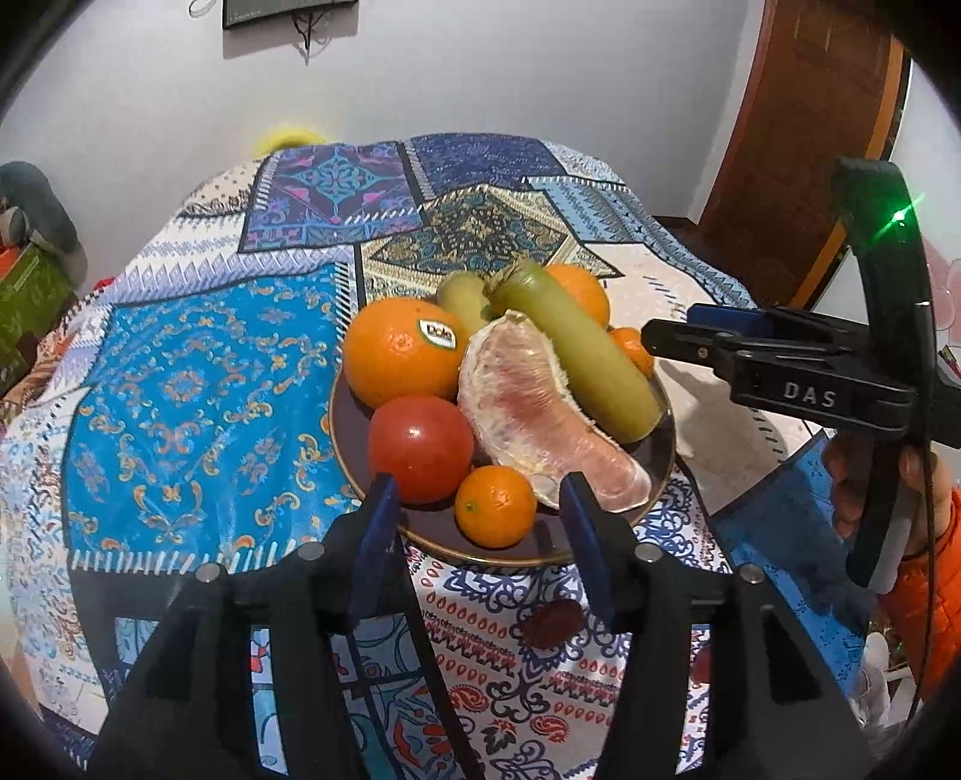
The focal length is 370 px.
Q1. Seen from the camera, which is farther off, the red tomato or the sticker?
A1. I think the sticker.

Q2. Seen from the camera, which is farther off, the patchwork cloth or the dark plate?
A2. I think the patchwork cloth.

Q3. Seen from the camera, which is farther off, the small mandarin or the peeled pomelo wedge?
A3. I think the peeled pomelo wedge.

